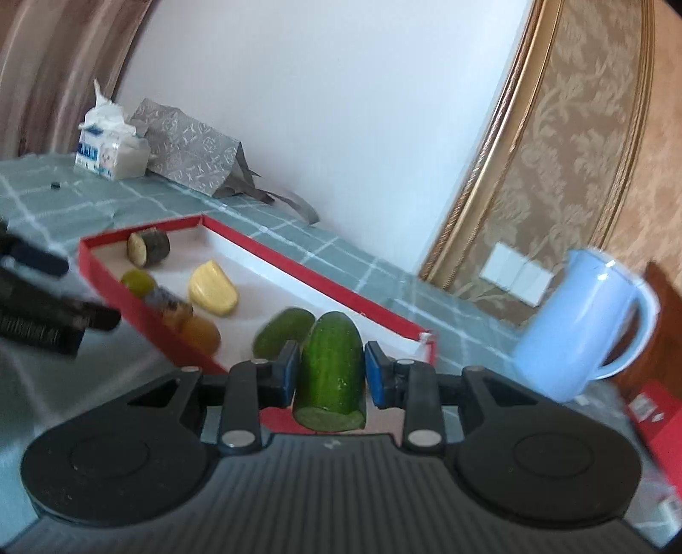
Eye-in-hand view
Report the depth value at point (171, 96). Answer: Roughly 0.845 meters
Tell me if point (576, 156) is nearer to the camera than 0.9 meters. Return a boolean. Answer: True
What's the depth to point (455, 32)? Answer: Roughly 0.614 meters
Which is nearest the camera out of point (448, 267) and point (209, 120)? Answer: Point (448, 267)
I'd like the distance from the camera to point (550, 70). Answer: Roughly 0.505 meters
